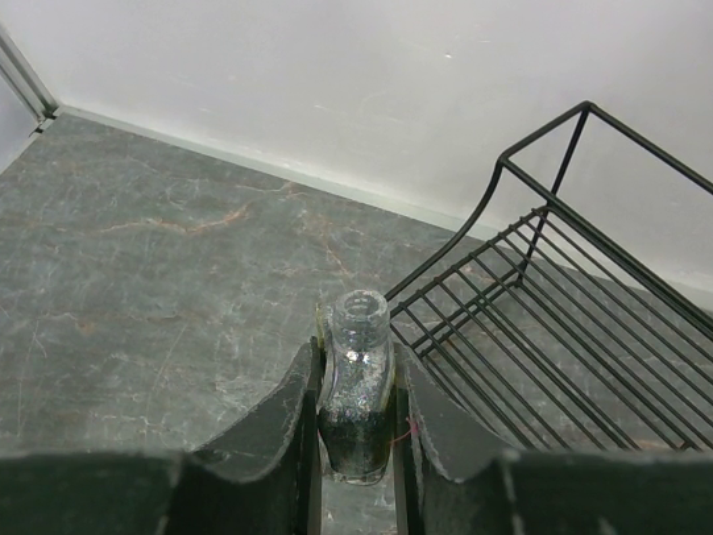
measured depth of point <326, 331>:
12.9 centimeters
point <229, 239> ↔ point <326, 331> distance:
50.4 centimeters
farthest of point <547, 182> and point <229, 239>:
Point <229, 239>
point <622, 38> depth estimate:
38.8 centimeters
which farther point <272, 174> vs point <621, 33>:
Point <272, 174>
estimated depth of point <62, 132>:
73.1 centimeters
